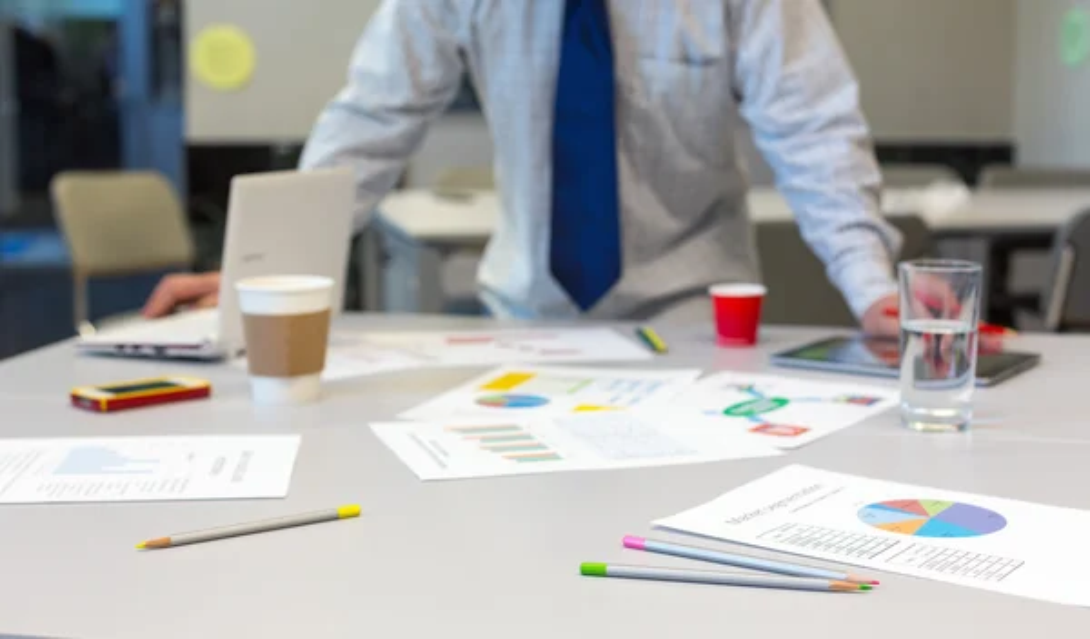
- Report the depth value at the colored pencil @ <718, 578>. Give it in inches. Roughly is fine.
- 50in
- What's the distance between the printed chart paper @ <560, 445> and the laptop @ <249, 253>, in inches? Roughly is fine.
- 17in
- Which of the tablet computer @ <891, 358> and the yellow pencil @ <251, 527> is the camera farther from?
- the tablet computer
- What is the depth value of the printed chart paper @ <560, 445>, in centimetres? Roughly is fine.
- 154cm
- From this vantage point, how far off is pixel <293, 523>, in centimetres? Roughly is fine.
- 135cm
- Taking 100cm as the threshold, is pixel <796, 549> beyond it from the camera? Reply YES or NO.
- YES
